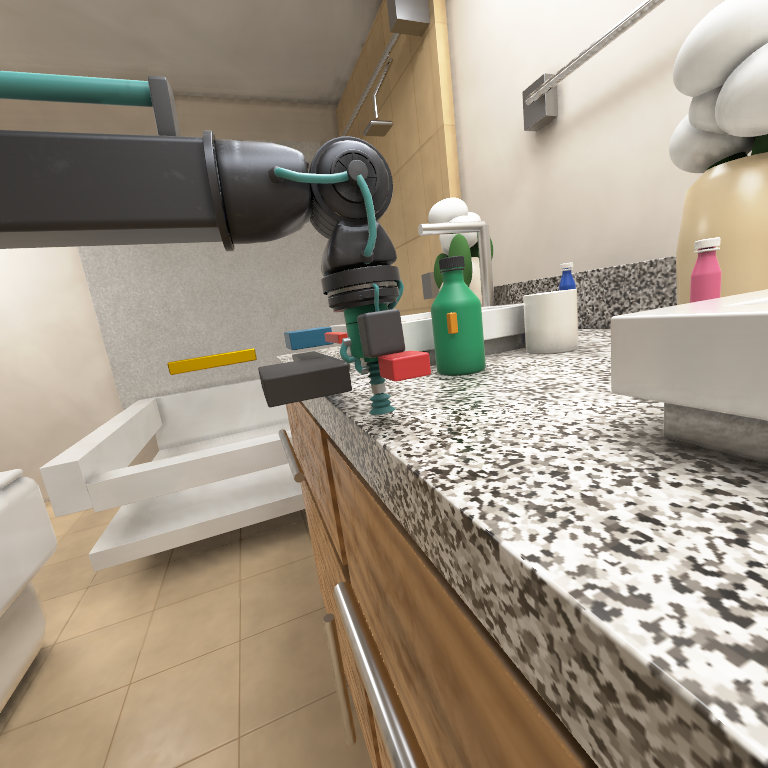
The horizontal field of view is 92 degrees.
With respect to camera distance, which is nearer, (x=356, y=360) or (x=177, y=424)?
(x=356, y=360)

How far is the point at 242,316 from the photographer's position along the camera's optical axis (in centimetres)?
279.6

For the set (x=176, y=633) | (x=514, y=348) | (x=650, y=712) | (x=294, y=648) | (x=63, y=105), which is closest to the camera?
(x=650, y=712)

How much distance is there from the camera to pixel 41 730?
40.50 inches

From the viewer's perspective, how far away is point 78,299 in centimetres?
251.5

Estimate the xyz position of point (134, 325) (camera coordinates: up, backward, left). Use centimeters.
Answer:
(40.7, -255.8, 173.7)

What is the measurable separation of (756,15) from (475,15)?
1430mm

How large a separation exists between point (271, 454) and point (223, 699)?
832 mm

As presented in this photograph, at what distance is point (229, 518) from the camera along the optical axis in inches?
63.45

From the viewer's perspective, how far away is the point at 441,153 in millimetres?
1717

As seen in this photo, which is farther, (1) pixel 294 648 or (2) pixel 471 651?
(1) pixel 294 648

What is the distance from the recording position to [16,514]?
1062 mm

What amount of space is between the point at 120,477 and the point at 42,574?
0.872 meters

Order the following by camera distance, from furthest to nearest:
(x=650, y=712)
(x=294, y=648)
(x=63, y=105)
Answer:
(x=63, y=105) > (x=294, y=648) > (x=650, y=712)

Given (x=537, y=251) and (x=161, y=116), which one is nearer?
(x=161, y=116)

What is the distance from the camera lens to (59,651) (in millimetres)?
1293

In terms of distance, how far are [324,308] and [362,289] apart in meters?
2.801

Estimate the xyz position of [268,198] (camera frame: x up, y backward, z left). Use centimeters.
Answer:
(13.6, -26.9, 8.5)

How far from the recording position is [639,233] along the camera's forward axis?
102.4 cm

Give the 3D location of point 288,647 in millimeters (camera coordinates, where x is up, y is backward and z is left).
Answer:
(-853, -1189, 309)

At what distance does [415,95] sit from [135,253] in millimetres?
2043

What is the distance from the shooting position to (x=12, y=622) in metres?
1.119

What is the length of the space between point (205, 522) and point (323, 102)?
121.72 inches
